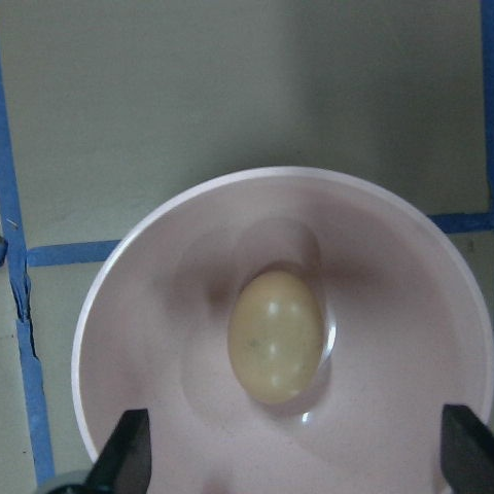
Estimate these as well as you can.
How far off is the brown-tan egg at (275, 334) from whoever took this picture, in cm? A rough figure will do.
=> 20 centimeters
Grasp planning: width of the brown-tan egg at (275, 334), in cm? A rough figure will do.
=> 4 centimeters
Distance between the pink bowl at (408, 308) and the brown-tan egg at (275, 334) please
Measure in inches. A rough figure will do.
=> 2 inches
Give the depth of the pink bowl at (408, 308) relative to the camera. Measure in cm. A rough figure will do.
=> 21 centimeters
